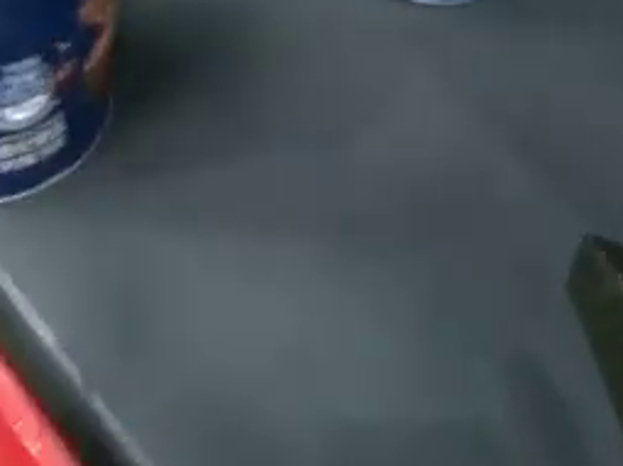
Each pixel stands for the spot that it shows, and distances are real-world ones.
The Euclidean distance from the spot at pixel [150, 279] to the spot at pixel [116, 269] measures 0.8 cm.
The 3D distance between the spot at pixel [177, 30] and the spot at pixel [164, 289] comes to 7.5 cm.
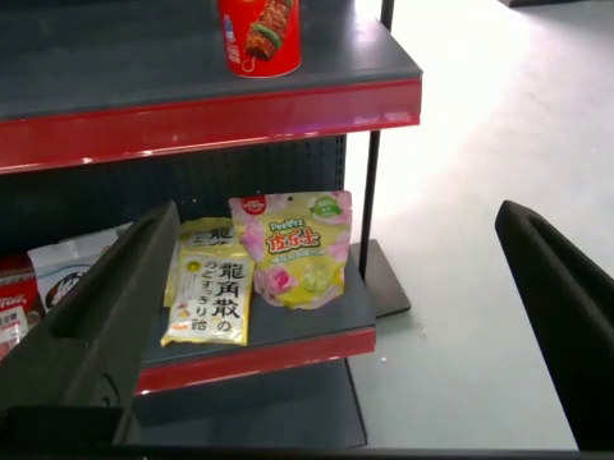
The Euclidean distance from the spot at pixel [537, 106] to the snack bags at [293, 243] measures 217.0 cm.
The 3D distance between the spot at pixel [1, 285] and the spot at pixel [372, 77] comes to 67.6 cm.
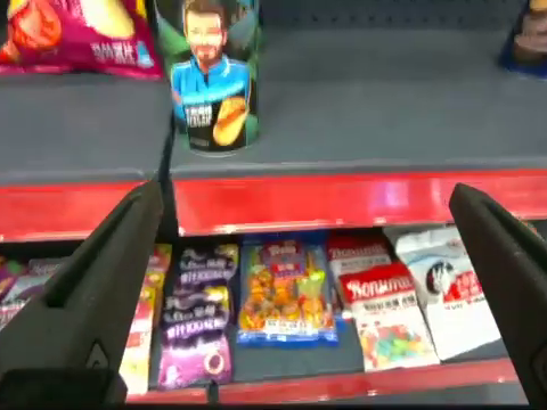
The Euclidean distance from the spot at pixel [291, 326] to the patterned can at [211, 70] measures 44.5 cm.
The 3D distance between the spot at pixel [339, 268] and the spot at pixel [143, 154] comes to 45.8 cm.
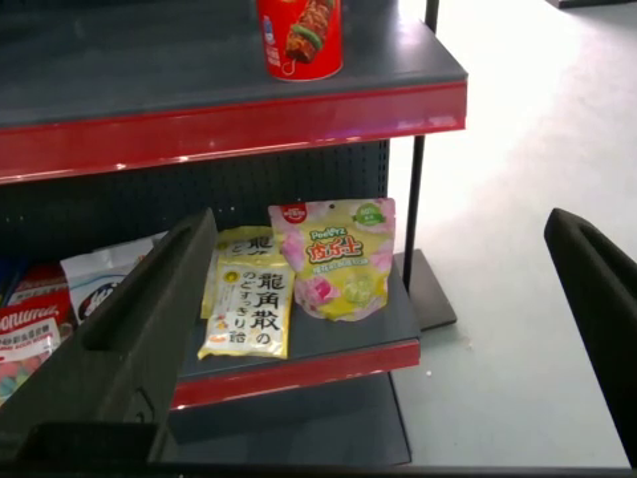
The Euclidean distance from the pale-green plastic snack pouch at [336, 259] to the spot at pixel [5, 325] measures 50.5 cm.
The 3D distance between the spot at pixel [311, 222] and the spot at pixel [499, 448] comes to 87.5 cm.
